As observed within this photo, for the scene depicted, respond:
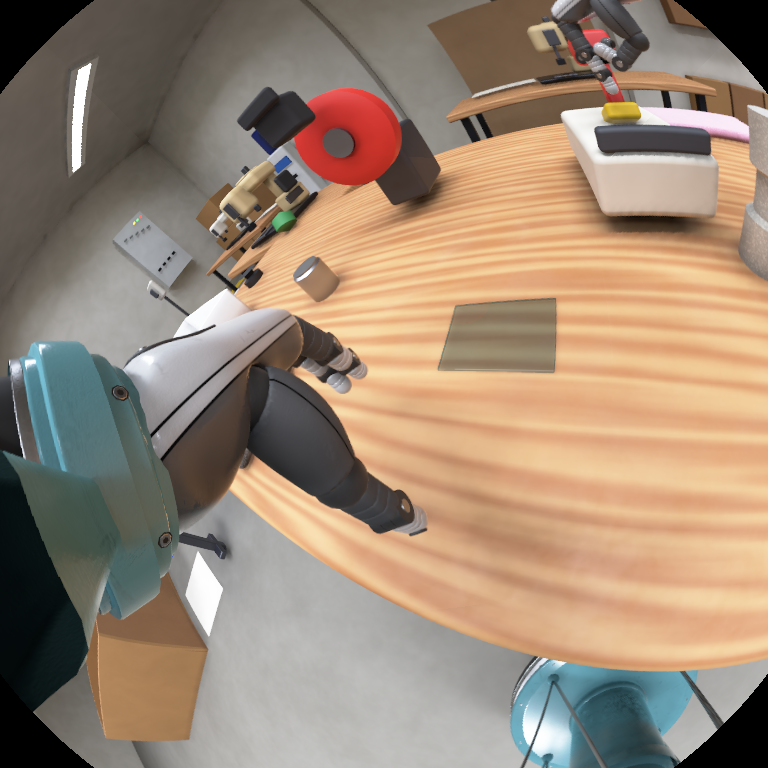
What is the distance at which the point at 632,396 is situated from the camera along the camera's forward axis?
5.65 inches

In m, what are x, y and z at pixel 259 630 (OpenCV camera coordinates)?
(-0.636, 1.260, 1.005)

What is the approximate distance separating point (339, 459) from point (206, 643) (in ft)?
7.473

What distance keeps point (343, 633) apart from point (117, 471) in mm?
1262

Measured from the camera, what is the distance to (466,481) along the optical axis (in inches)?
7.32

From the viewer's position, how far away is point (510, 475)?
0.561ft

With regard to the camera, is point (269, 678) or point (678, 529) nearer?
point (678, 529)

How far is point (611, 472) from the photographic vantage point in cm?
13.2

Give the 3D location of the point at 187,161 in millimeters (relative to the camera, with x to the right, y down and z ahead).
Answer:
(-3917, -4436, 3605)

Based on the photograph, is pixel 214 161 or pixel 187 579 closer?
pixel 187 579

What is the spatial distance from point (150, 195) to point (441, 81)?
5.494m

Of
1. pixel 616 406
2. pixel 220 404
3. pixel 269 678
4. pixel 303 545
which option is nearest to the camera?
pixel 220 404

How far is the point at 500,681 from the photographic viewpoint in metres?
0.493

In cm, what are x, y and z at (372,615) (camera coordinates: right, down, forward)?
(-4.3, 85.6, 83.3)

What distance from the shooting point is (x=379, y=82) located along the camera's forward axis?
2.065 meters

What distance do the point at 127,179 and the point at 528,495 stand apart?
7103 mm

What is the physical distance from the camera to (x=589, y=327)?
184 mm

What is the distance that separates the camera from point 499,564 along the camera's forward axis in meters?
0.144

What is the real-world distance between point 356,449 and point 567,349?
19.6 centimetres

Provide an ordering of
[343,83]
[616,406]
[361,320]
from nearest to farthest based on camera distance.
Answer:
[616,406]
[361,320]
[343,83]

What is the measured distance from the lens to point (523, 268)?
0.251 meters

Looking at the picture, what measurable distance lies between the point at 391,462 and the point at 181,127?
257.59 inches
